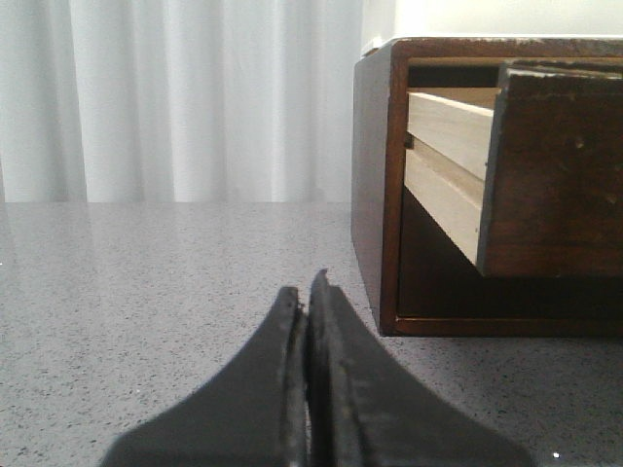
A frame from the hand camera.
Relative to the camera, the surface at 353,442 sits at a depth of 6 cm.
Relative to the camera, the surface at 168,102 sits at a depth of 74 cm.
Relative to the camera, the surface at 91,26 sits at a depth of 71 cm.
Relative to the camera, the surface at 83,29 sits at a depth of 71 cm.
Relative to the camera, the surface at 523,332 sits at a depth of 35 cm.
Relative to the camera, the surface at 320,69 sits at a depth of 74 cm.
